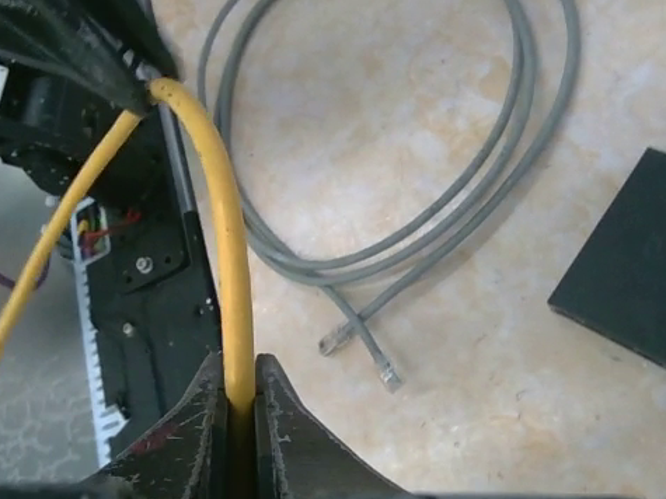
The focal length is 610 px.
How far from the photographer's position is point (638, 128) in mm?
379

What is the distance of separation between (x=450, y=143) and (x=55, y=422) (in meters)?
0.38

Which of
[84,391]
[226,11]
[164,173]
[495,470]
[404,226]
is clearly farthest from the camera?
[226,11]

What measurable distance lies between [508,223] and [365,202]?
0.10 metres

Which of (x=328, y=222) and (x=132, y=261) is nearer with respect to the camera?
(x=328, y=222)

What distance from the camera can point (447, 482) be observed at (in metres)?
0.36

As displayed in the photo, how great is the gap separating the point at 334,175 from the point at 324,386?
0.499 feet

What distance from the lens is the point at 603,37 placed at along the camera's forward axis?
0.40m

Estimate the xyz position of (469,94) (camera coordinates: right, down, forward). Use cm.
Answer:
(9.0, -10.4, 42.8)

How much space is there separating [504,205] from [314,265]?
0.424 feet

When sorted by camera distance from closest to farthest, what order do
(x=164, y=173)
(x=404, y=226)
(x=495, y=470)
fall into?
(x=495, y=470) → (x=404, y=226) → (x=164, y=173)

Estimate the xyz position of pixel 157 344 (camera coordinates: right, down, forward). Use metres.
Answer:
(-0.138, 0.074, 0.461)

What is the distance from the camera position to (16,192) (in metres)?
0.59

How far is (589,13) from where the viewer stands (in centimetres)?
41.3

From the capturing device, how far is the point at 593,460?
332 millimetres

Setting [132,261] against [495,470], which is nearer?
[495,470]

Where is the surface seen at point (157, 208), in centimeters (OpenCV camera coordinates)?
(-14.7, -3.5, 49.7)

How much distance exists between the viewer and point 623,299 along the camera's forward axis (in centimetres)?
33.0

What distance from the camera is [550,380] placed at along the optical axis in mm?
353

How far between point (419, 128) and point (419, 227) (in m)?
0.07

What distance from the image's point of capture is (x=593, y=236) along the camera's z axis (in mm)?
344

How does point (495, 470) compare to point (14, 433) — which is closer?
point (495, 470)

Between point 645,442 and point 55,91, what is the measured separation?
0.41 m
